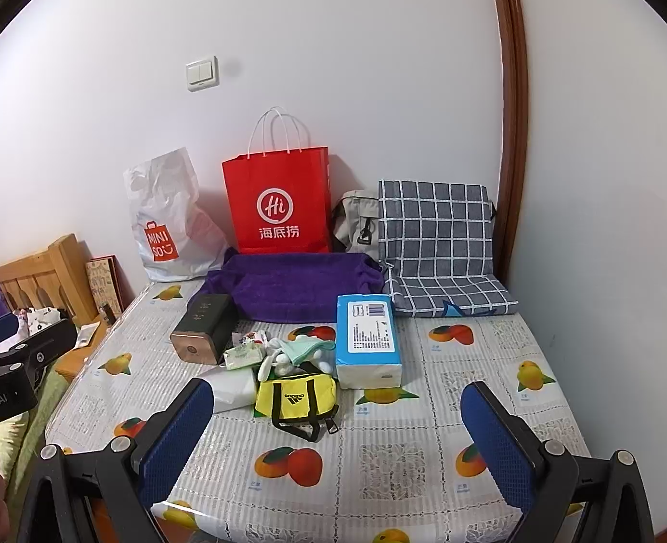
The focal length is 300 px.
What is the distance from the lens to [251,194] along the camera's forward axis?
0.65 meters

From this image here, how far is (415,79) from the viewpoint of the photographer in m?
0.61

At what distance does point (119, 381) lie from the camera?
16.00 inches

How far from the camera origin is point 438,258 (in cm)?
62.6

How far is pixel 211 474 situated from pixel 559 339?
706 millimetres

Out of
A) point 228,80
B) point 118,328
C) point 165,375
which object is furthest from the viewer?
point 228,80

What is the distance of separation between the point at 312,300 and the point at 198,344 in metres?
0.24

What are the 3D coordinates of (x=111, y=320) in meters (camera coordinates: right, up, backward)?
(-0.741, -0.145, -0.775)

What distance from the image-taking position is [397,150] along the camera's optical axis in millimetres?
702

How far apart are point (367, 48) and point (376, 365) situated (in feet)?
2.31

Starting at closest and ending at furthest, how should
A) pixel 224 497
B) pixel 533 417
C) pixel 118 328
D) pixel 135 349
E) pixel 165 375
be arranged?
1. pixel 224 497
2. pixel 533 417
3. pixel 165 375
4. pixel 135 349
5. pixel 118 328

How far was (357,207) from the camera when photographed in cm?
67.0

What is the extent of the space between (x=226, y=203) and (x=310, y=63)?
1.433ft

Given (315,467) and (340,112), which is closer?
(315,467)

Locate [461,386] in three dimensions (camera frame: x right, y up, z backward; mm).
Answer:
(190, -167, -387)

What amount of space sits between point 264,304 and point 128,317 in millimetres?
365

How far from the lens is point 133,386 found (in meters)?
0.40

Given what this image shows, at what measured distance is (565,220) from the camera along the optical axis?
492 mm

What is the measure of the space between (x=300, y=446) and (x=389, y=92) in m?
0.75

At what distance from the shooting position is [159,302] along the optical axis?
620 mm

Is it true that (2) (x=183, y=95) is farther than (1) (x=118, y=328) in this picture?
Yes

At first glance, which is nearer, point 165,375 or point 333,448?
point 333,448

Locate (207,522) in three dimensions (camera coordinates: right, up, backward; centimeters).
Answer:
(-14.8, -28.3, -22.5)
